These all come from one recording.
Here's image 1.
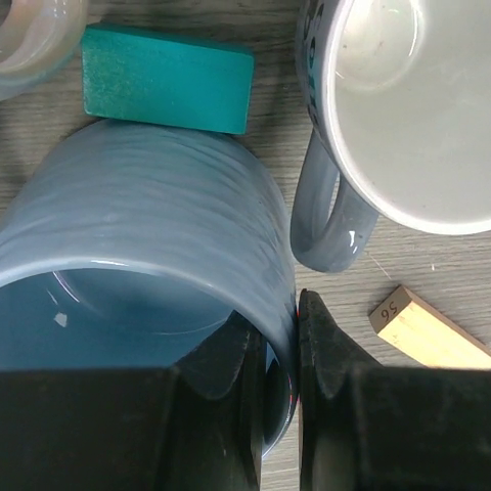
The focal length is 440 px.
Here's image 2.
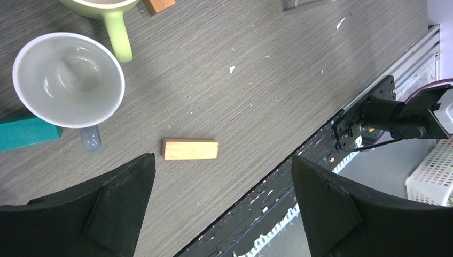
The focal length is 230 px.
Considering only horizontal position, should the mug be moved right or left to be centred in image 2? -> right
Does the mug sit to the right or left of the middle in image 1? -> right
